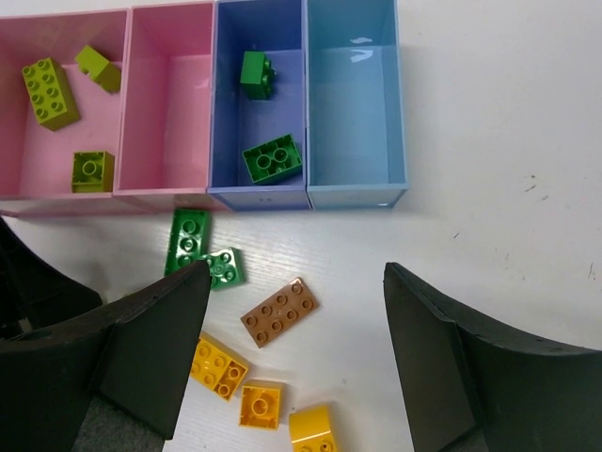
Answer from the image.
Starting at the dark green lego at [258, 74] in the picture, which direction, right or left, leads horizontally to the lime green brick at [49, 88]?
Left

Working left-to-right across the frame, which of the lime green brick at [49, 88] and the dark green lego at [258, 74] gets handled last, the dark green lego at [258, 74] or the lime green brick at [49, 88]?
The dark green lego

